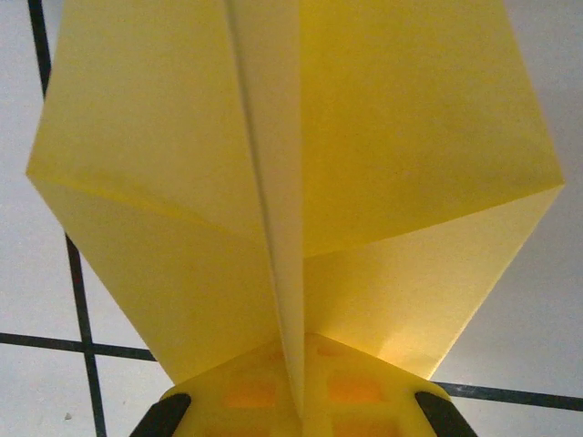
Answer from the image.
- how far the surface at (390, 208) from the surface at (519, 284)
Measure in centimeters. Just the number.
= 4.1
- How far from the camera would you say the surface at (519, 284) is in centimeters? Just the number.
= 8.7
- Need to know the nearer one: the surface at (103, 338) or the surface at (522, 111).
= surface at (522, 111)
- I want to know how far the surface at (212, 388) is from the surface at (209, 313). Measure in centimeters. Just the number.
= 2.1
